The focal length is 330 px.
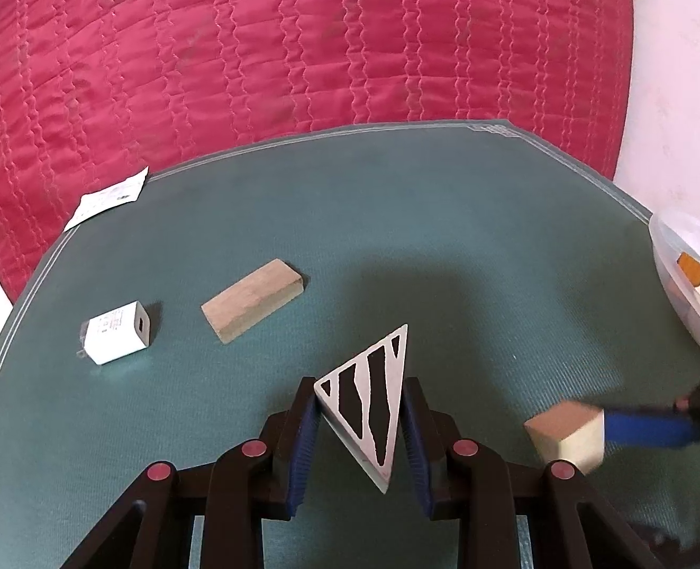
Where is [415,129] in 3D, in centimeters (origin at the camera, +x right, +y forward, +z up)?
(10.0, 46.2, 24.3)

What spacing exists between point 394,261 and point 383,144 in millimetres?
256

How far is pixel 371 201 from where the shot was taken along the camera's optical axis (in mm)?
288

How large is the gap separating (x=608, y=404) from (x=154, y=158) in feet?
2.10

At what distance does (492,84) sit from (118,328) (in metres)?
0.69

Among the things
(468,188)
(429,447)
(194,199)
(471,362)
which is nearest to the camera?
(429,447)

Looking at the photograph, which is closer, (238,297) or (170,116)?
(238,297)

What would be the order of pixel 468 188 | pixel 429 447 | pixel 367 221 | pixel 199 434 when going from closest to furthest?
pixel 429 447, pixel 199 434, pixel 367 221, pixel 468 188

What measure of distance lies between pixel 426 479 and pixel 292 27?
57.1cm

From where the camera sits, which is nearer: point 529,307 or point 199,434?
point 199,434

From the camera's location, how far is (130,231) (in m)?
0.31

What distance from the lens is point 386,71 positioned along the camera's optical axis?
471 mm

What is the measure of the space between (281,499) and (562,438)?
108 mm

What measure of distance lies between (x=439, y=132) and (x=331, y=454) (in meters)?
0.47

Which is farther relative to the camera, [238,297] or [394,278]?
[394,278]

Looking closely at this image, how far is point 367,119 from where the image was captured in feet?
1.70

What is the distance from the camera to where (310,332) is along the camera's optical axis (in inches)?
7.09

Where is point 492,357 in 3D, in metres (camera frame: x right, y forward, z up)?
(0.075, 0.156, -0.037)

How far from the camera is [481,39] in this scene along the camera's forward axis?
1.467ft

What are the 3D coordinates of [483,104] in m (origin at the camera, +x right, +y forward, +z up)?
(0.255, 0.532, 0.358)

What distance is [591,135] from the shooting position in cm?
60.4

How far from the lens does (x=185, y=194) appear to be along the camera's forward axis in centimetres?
35.1

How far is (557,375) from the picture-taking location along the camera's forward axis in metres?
0.14
